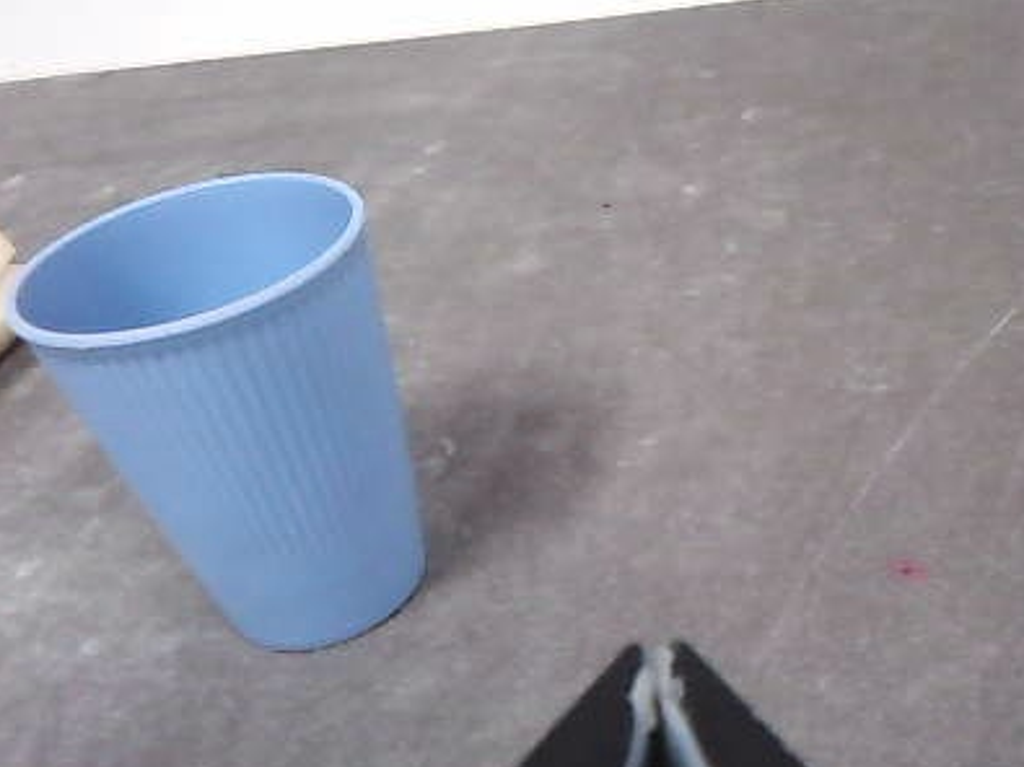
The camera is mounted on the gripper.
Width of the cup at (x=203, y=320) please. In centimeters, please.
6.7 cm
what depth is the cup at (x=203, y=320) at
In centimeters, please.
24.1 cm
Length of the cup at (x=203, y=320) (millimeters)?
120 mm
